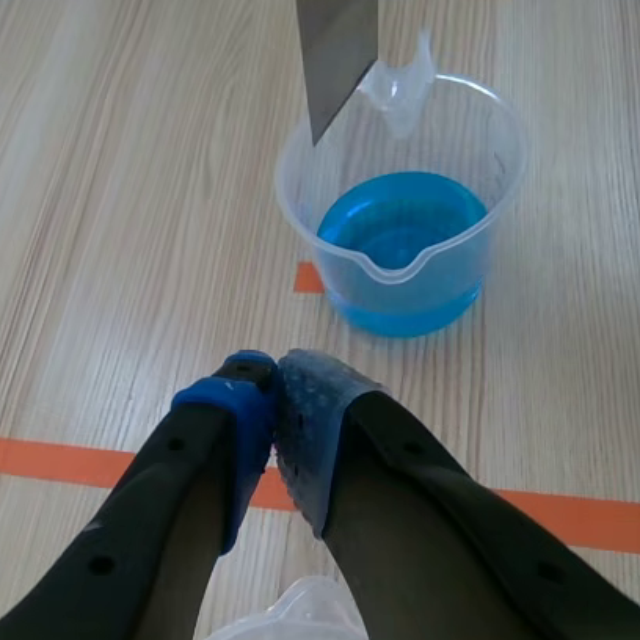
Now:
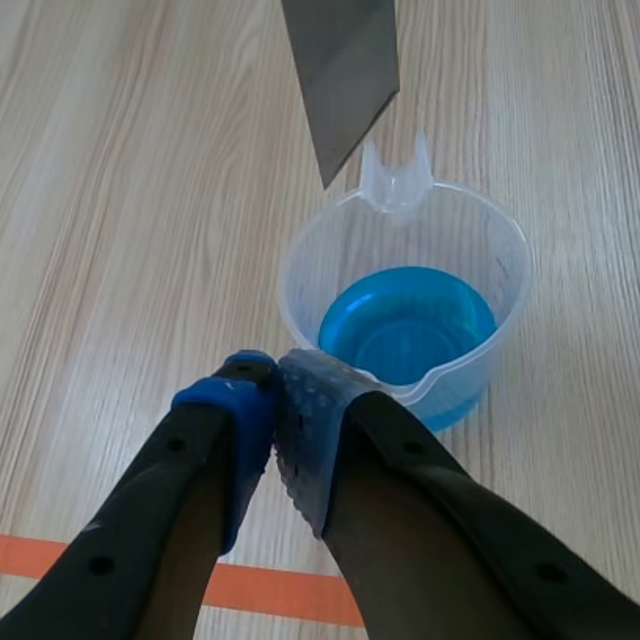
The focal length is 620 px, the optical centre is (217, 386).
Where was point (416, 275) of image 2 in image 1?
[415, 180]
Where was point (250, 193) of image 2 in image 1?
[253, 111]
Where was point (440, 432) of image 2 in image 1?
[433, 334]
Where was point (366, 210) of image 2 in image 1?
[369, 106]
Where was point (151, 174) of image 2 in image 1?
[154, 94]
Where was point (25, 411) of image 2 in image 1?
[25, 322]
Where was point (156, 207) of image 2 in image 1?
[158, 126]
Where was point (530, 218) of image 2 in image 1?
[532, 133]
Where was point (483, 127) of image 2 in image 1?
[490, 44]
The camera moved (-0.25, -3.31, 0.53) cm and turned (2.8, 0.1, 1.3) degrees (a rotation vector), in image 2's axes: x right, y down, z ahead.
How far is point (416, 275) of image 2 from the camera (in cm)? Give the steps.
Same point in image 1: (415, 180)
Lens distortion: small
Corrected for the turn = (415, 180) rotated by (-2.8, -0.1, -1.3) degrees = (407, 209)
Disparity in y = 209 - 275 = -66 px
Pixels from centre = 209 - 386 = -177 px
Depth = (focal length * move down - pixels from centre * move ahead) / disparity = (620 * (-3.31) - (-177) * 0.53) / (-66) = (-2052.2 - (-93.81)) / (-66) = -1958.39 / (-66) = 29.7 cm
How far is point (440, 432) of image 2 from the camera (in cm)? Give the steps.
Same point in image 1: (433, 334)
Lens distortion: small
Corrected for the turn = (433, 334) rotated by (-2.8, -0.1, -1.3) degrees = (430, 360)
Disparity in y = 360 - 432 = -72 px
Pixels from centre = 360 - 386 = -26 px
Depth = (focal length * move down - pixels from centre * move ahead) / disparity = (620 * (-3.31) - (-26) * 0.53) / (-72) = (-2052.2 - (-13.78)) / (-72) = -2038.42 / (-72) = 28.3 cm
